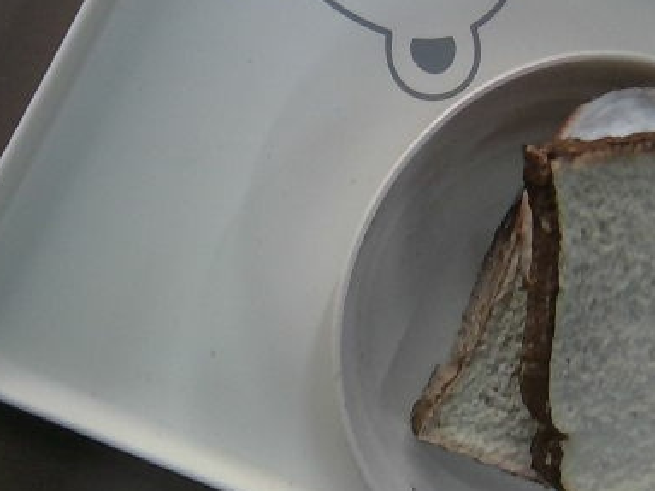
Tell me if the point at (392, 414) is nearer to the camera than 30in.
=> Yes
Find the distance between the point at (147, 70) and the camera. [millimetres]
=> ~258mm
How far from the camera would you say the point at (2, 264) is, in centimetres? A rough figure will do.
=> ~25cm
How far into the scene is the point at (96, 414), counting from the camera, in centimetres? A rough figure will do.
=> ~26cm
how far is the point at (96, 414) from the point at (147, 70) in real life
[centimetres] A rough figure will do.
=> ~11cm
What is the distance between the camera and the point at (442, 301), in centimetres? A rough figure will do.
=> ~29cm
